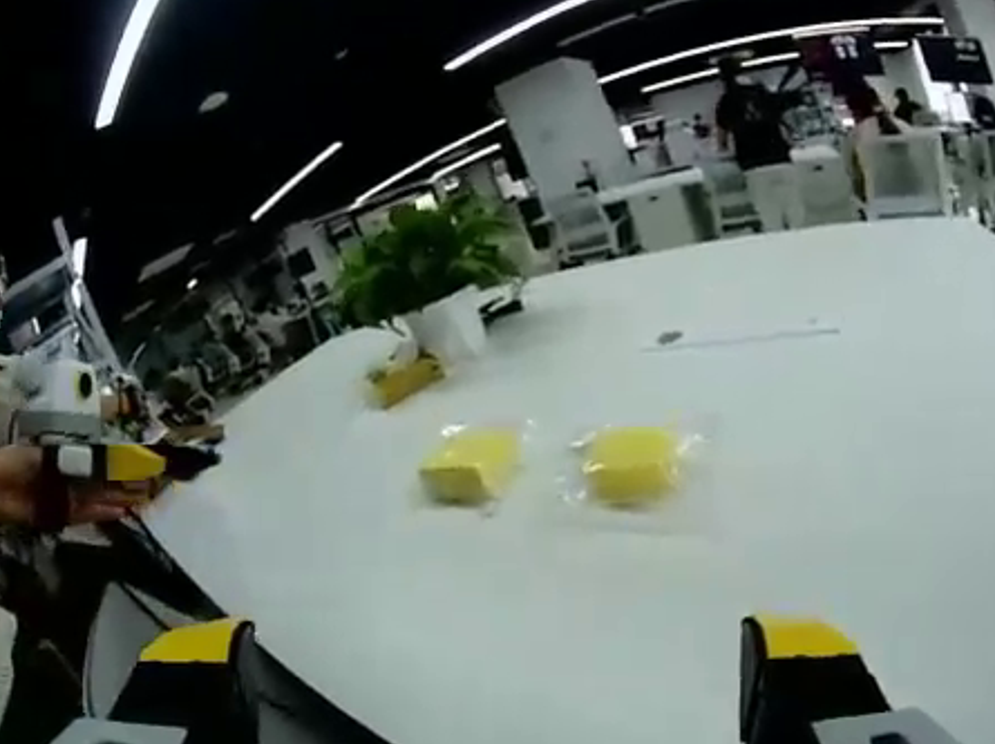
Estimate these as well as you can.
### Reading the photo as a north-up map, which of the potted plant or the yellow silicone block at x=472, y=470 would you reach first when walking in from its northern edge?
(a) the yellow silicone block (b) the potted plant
(b) the potted plant

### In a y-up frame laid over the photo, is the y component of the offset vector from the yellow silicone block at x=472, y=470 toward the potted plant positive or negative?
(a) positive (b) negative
(a) positive

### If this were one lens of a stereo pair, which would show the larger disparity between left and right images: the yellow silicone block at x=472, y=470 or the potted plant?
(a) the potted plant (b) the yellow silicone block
(b) the yellow silicone block

